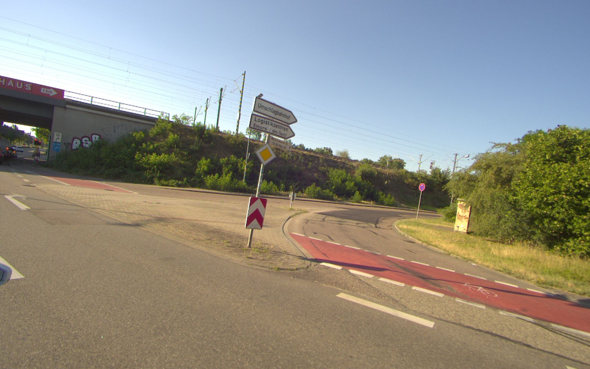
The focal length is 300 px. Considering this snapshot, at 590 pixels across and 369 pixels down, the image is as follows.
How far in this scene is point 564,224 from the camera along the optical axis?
1224 cm

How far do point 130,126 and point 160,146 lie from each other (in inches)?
265

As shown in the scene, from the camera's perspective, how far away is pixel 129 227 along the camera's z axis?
798 centimetres

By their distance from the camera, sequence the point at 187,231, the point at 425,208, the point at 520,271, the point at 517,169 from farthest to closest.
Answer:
the point at 425,208 > the point at 517,169 > the point at 520,271 > the point at 187,231

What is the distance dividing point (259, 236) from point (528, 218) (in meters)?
12.1

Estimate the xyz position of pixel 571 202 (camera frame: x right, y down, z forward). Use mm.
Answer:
(10645, 354, 11732)

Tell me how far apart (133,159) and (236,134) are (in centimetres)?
1439

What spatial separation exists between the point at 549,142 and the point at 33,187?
24.2m

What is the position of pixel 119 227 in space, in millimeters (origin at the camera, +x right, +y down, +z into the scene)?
(-4610, 861, 7919)

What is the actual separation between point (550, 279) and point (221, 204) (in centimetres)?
1493

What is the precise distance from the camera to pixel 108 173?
25784 mm

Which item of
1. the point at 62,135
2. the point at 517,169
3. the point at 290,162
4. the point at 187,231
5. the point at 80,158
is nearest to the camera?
the point at 187,231

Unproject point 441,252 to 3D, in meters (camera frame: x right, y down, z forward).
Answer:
(5.83, 2.32, 12.17)

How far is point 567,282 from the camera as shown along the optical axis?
875cm

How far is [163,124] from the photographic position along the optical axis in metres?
33.6

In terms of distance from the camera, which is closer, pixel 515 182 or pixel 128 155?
pixel 515 182

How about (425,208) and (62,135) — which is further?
(425,208)

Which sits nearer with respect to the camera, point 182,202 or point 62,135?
point 182,202

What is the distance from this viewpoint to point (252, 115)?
716 centimetres

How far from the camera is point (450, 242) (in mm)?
14269

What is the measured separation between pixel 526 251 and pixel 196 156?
94.7 feet

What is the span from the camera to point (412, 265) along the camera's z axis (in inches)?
331

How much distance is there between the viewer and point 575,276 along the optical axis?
9.42 m
